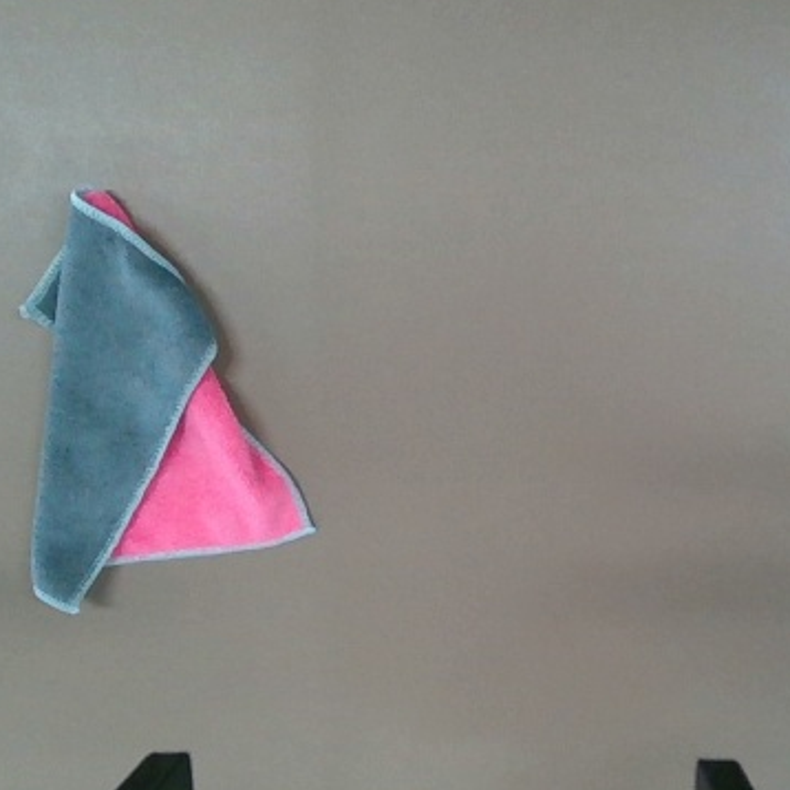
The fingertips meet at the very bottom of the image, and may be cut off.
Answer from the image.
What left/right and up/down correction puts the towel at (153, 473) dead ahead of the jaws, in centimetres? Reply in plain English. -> 21.5 cm to the left and 0.9 cm up, roughly.
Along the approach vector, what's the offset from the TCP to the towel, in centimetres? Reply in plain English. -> Still 39.2 cm.
